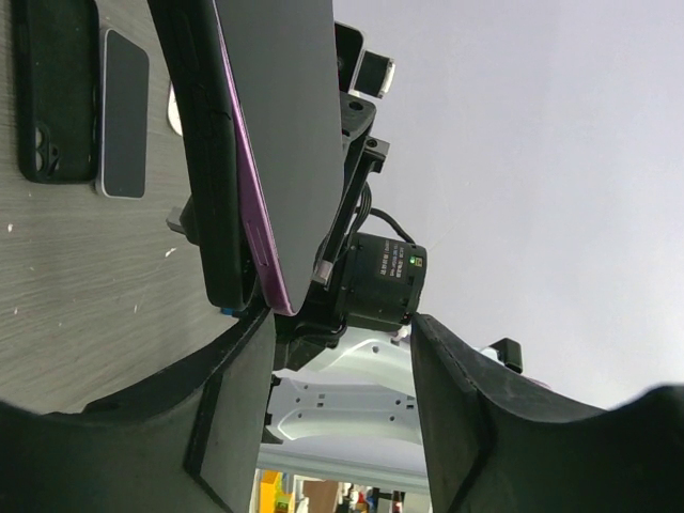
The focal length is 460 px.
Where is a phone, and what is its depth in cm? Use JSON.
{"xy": [126, 61], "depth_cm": 42.2}
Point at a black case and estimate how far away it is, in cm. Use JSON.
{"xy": [57, 24], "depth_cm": 34.0}
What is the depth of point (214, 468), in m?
0.08
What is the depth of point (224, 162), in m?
0.10
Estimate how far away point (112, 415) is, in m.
0.06
